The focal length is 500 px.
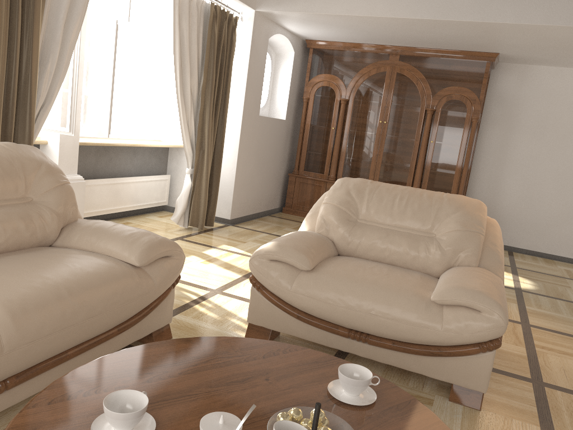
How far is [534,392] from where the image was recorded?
2.56 m

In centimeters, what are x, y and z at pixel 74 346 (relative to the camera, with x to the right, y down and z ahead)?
(-82, 51, 192)

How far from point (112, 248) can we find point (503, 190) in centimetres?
538

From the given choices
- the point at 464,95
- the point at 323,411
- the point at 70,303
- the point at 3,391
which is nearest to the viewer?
the point at 323,411

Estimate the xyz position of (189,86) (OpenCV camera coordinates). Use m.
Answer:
(-0.90, -1.19, 4.62)

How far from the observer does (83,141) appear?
4.27 m

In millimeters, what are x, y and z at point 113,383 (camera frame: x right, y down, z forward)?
(-484, 473, 1391)

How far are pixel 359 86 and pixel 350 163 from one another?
980 mm

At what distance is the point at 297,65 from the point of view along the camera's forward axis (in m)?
6.51

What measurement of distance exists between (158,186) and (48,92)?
91.4 inches

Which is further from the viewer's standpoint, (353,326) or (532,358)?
(532,358)

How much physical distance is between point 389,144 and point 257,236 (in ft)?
7.22

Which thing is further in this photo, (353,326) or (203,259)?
(203,259)

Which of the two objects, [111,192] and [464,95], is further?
[464,95]

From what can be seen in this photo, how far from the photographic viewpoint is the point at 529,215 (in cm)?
622

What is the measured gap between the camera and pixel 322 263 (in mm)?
2677

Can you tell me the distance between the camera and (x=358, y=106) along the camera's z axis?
6.32m

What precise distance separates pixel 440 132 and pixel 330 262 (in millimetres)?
3867

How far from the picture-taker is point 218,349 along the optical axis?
1687 mm

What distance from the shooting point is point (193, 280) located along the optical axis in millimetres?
3539

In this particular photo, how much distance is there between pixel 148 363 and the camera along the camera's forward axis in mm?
1529

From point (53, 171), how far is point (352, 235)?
1659 mm

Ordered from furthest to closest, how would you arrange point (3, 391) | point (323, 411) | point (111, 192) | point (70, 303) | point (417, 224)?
point (111, 192)
point (417, 224)
point (70, 303)
point (3, 391)
point (323, 411)
